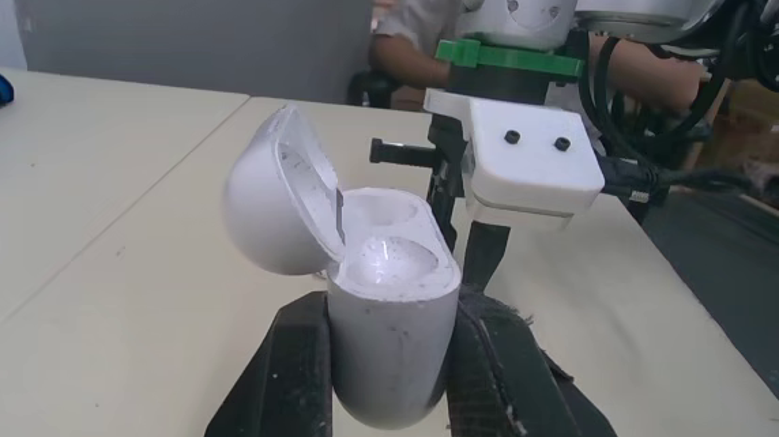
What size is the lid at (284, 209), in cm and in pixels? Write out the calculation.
Actual size ≈ 2.2 cm
Endpoints: (251, 142), (316, 271)
Size in the image = √((316 - 251)² + (271 - 142)²) = 144 px
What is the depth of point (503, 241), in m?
0.247
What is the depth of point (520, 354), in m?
0.070
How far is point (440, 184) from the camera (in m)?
0.271
